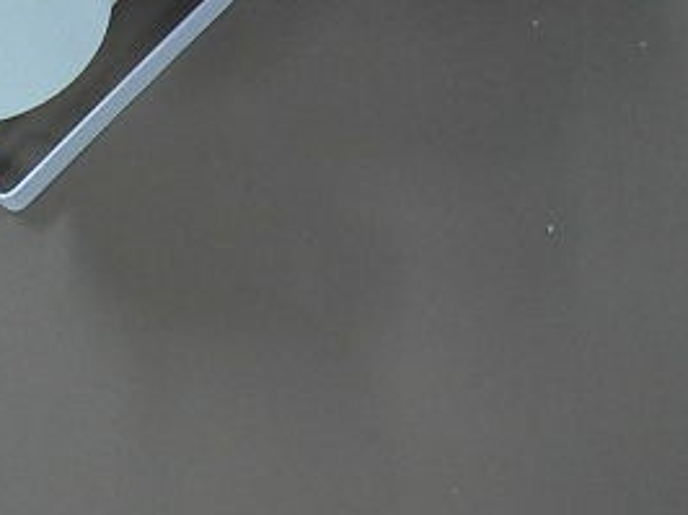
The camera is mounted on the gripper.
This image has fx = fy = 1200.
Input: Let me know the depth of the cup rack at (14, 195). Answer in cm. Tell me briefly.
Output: Close to 38.8 centimetres.
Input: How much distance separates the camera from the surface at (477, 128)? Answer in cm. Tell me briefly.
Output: Looks like 39.8 centimetres.
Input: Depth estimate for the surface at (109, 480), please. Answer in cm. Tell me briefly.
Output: Estimated at 37.2 centimetres.
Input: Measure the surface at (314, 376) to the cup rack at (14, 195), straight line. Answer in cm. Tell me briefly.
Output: Straight line: 11.2 centimetres.
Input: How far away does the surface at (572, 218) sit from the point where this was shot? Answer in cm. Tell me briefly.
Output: About 38.9 centimetres from the camera.
